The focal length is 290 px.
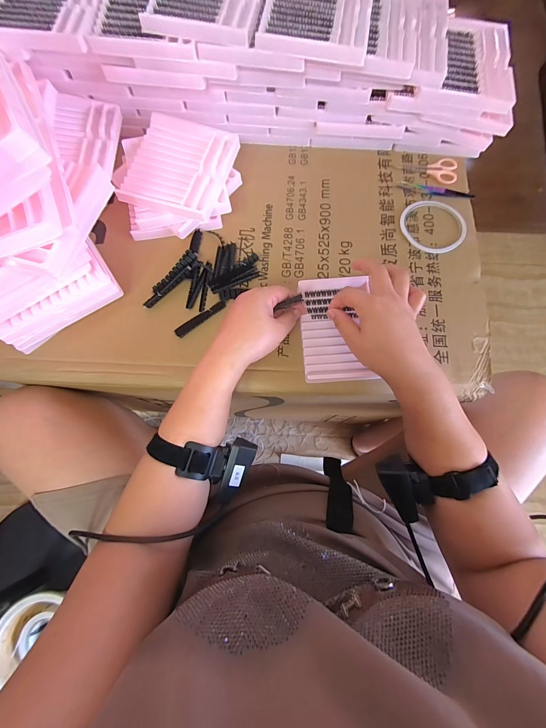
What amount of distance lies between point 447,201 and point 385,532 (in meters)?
0.489

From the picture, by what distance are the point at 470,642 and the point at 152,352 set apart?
406mm

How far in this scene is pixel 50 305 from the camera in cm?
35.3

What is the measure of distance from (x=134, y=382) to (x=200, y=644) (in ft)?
0.959

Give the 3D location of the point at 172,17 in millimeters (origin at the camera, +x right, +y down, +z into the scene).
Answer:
(-120, -413, 349)

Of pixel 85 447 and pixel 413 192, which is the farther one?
pixel 413 192

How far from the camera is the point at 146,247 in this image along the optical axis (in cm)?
43.3

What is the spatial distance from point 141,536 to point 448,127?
0.671 meters

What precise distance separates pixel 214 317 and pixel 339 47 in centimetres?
35.7

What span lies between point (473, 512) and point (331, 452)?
0.598 meters

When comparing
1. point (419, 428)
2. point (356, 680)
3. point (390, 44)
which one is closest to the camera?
point (356, 680)

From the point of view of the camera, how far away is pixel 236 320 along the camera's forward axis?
0.330m

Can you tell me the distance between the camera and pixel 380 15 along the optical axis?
0.388 meters

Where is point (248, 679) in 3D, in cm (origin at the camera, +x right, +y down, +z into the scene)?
(-1.5, 19.8, 18.4)

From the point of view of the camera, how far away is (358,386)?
38.5 centimetres

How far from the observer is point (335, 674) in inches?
7.13

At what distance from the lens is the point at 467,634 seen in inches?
7.75

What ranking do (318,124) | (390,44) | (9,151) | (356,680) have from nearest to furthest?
(356,680) → (9,151) → (390,44) → (318,124)

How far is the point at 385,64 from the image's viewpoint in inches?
14.51

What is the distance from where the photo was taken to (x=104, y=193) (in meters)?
0.330

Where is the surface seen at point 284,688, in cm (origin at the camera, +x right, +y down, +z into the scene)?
(0.7, 20.0, 18.0)

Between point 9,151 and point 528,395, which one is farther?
point 528,395

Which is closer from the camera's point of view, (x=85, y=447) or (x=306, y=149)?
(x=85, y=447)
